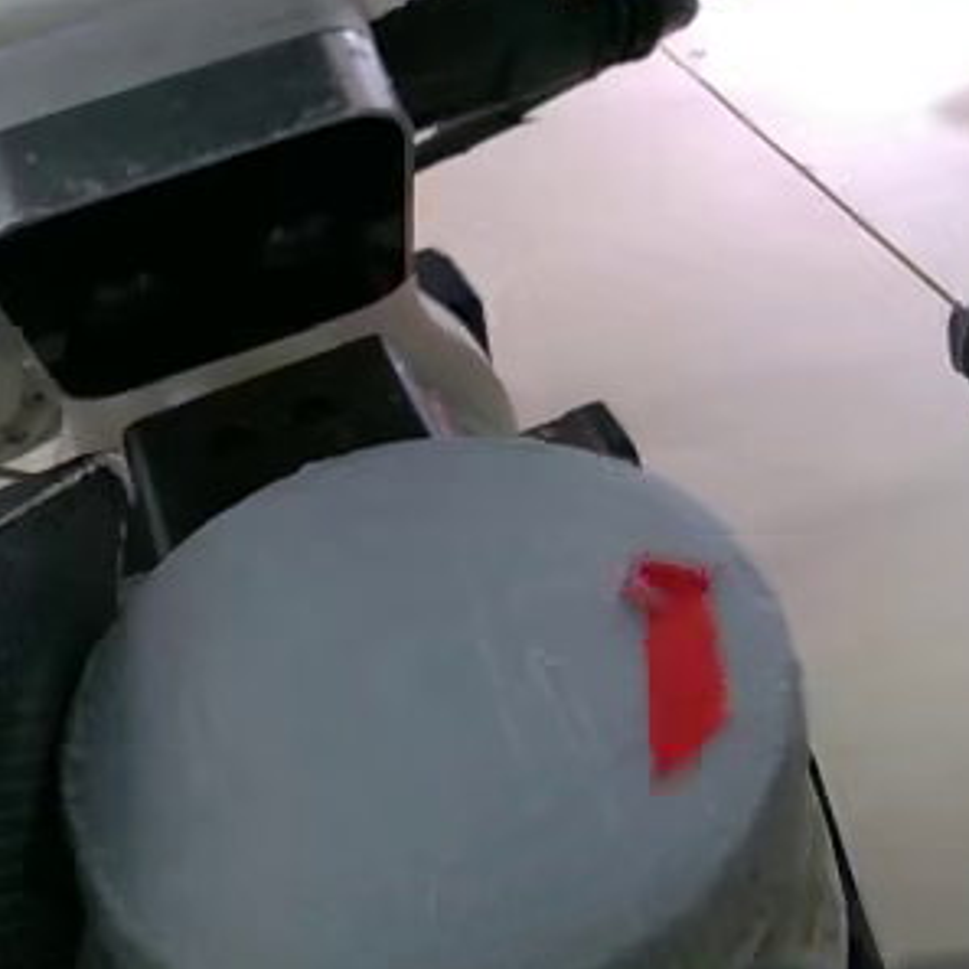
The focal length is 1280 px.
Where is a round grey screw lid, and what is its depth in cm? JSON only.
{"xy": [442, 725], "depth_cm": 8.3}
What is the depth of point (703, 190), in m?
0.490
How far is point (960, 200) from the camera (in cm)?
44.4
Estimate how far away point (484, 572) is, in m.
0.092
